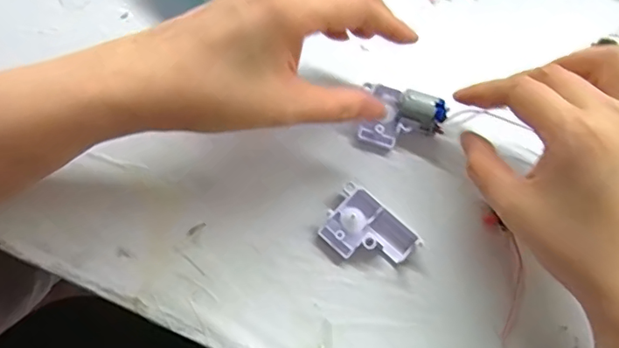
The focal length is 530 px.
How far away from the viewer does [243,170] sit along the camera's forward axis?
0.317 metres

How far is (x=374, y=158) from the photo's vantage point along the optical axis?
1.043 ft

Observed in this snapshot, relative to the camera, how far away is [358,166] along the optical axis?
316 millimetres

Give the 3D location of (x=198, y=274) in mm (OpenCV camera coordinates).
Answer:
(-61, 55, 291)

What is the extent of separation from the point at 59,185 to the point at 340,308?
17.5 cm

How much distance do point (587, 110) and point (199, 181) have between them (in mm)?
208

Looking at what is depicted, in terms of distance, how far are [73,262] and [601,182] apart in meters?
0.266

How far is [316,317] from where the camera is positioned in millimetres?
284

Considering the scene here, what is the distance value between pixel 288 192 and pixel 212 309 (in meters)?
0.078

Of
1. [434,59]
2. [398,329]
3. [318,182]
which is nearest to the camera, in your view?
[398,329]

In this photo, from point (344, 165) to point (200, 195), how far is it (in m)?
0.087

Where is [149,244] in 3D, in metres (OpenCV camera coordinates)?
(-0.089, 0.039, 0.295)

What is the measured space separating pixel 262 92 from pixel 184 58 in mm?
38

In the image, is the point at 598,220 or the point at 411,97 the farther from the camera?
the point at 411,97

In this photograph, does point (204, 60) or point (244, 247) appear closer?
point (204, 60)

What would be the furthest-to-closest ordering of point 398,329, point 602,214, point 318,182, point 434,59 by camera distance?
point 434,59, point 318,182, point 398,329, point 602,214

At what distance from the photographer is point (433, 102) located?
307 millimetres

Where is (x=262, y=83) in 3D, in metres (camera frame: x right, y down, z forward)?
(-0.022, -0.042, 0.245)

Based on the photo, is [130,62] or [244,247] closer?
[130,62]

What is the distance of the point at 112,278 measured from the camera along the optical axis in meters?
0.288

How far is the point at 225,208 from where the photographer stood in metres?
0.307

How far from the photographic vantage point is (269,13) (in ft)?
0.780

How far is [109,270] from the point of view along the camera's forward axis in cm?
28.9
